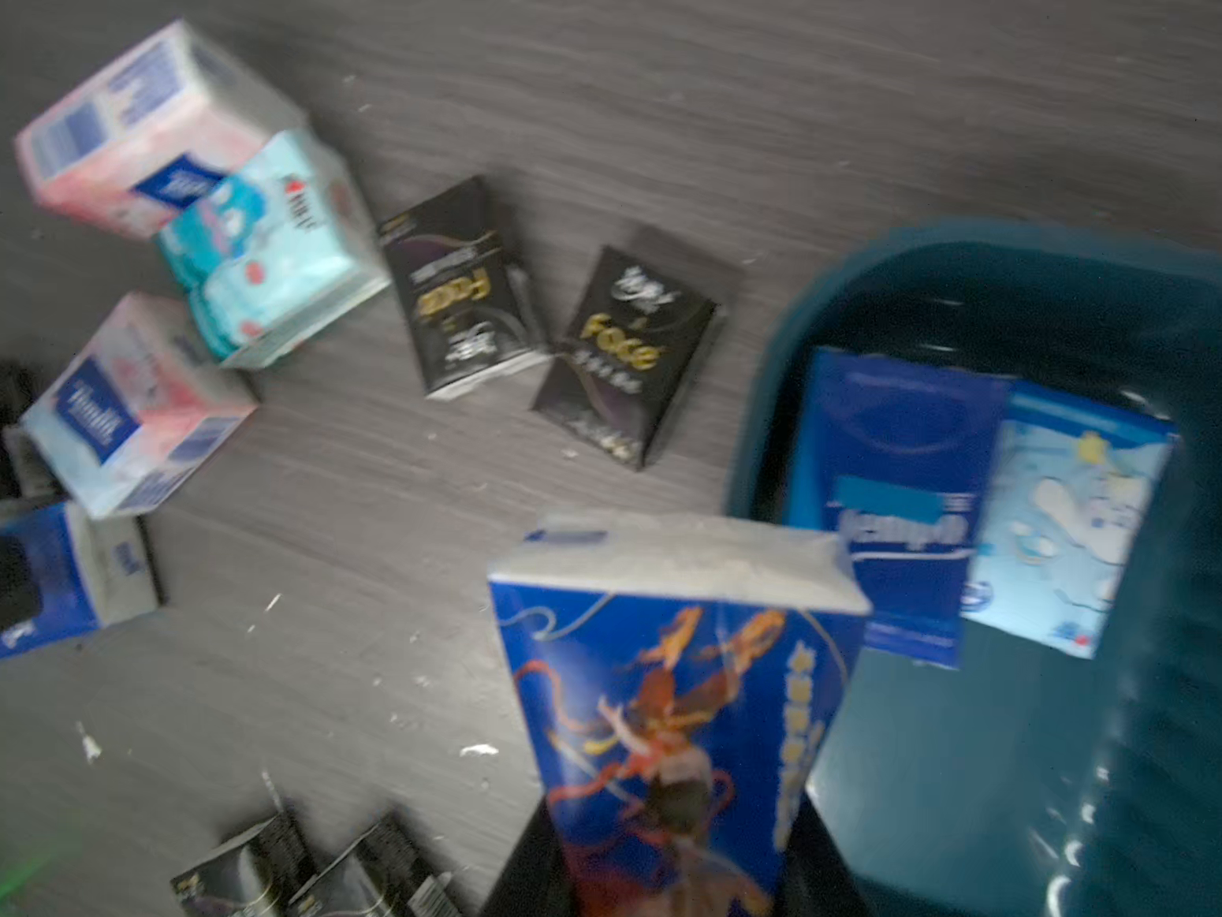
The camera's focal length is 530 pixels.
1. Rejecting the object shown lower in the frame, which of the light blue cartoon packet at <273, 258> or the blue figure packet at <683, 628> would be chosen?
the light blue cartoon packet
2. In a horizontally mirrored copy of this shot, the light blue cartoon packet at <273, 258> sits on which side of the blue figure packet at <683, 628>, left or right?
right
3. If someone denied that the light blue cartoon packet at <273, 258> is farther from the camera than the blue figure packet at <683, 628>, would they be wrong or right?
wrong
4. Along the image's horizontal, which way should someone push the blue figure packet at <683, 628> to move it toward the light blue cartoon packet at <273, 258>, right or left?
left
